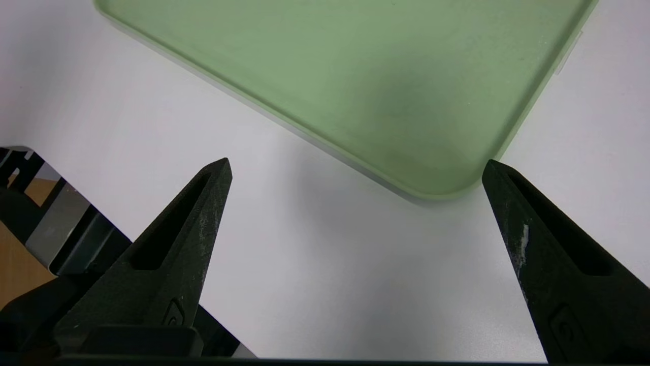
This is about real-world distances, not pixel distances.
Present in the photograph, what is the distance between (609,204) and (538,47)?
101 millimetres

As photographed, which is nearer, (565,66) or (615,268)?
(615,268)

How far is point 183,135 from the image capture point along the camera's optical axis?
0.869ft

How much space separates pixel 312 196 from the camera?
22.6cm

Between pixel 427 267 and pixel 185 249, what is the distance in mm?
156

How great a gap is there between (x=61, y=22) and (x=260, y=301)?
1.134ft

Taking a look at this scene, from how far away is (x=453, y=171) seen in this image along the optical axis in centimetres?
20.2

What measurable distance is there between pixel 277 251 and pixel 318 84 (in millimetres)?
122

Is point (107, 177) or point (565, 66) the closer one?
point (565, 66)

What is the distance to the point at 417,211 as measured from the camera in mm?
206

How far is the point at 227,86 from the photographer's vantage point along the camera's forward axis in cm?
24.8

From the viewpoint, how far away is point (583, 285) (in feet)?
0.22

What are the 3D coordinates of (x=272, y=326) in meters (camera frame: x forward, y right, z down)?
(0.219, -0.036, 0.094)

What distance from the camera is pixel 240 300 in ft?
0.75

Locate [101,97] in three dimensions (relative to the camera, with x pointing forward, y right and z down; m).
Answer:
(0.297, -0.206, -0.079)

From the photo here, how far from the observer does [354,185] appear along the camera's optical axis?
0.721 ft

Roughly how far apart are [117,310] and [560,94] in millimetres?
237

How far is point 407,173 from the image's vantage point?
0.21 m

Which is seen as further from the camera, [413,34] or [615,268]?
[413,34]

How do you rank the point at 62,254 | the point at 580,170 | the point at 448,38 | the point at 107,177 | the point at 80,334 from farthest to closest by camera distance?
the point at 62,254, the point at 107,177, the point at 448,38, the point at 580,170, the point at 80,334

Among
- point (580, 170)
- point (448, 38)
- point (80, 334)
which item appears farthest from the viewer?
point (448, 38)

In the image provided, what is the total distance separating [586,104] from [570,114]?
0.40 inches

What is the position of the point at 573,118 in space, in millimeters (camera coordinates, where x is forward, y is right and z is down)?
(192, 144, -39)
